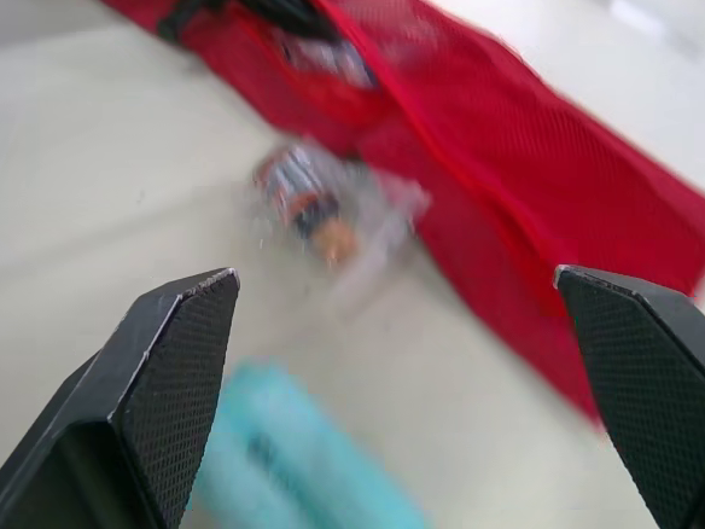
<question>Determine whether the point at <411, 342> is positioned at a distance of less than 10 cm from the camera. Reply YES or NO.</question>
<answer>NO.</answer>
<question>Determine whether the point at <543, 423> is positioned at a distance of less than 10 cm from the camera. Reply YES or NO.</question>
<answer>NO.</answer>
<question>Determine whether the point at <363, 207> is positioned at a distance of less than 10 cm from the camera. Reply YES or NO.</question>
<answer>NO.</answer>
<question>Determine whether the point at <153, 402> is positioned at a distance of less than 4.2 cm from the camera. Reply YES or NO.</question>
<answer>NO.</answer>
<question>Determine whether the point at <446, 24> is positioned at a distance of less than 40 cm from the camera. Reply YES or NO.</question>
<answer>YES.</answer>
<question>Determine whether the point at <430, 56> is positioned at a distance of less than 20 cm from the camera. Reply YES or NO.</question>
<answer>NO.</answer>
